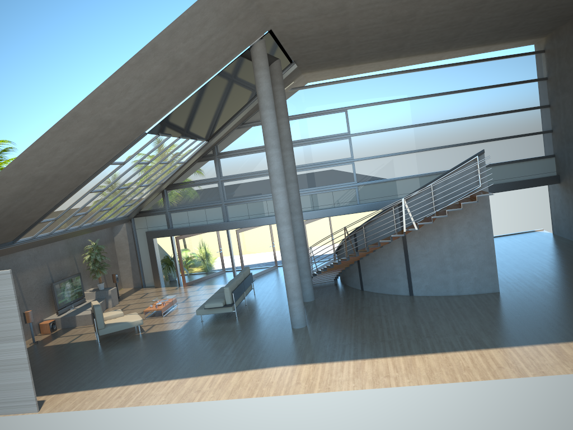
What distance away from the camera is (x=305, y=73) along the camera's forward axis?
17.5m

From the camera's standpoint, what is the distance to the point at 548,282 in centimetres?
1284

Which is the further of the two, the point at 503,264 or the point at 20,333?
the point at 503,264

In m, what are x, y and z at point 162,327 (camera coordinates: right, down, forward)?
(-3.47, 3.16, 13.91)

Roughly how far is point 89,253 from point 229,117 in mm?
6945

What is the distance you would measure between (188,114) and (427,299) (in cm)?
787

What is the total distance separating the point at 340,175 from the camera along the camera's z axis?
17.9 metres

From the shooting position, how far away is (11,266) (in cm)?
1445

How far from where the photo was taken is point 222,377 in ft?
32.1

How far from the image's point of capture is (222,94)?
13398mm

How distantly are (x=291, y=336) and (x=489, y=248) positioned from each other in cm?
546

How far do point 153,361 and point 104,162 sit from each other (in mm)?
4921

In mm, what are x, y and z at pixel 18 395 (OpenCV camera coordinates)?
(-5075, 3410, 9406)

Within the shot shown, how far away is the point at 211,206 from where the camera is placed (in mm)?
18844

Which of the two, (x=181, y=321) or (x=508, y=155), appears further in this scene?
(x=508, y=155)

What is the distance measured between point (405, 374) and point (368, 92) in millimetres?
11444

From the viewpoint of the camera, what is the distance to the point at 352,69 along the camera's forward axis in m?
18.0

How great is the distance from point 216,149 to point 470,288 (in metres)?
10.3

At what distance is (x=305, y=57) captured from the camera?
1496 cm

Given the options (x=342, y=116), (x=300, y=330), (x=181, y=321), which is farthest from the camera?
(x=342, y=116)

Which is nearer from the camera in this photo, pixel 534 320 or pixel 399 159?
pixel 534 320

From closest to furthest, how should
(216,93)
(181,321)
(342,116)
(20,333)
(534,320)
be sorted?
(20,333)
(534,320)
(216,93)
(181,321)
(342,116)

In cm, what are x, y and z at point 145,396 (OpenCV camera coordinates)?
(-266, 343, 939)
